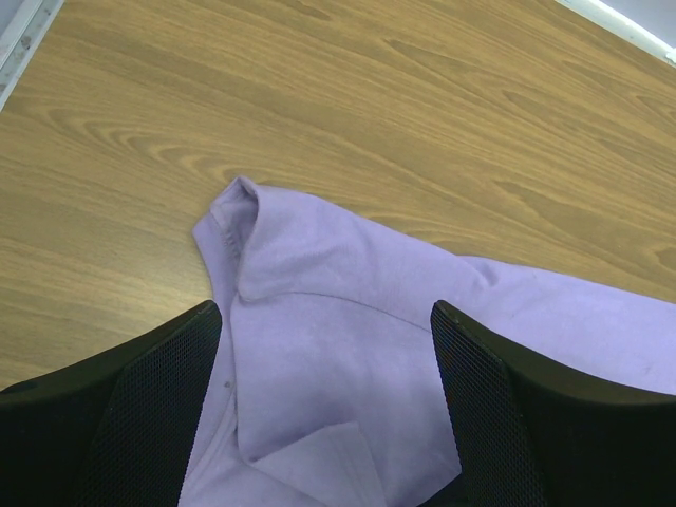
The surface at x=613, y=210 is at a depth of 0.397 m.
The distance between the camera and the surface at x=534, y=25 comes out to 0.417 m.
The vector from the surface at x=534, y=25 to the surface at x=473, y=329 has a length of 0.430 m.
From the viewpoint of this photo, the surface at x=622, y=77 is 0.439 m away.
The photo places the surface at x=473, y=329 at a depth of 0.112 m.
